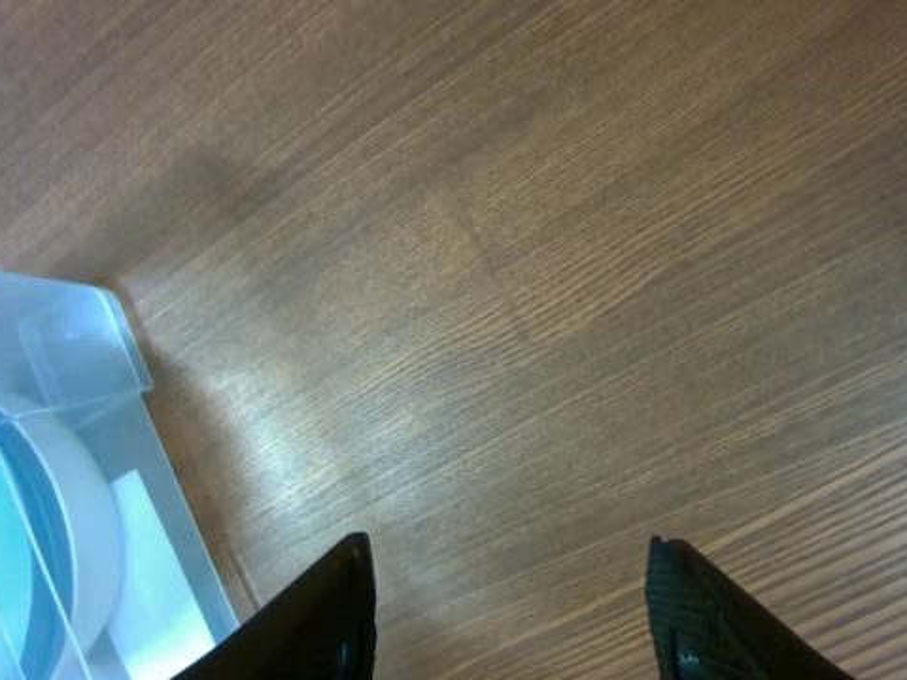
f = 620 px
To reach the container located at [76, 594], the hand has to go left.
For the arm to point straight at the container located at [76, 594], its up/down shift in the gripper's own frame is 16.8 centimetres down.
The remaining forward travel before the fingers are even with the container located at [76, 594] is 14.6 centimetres.
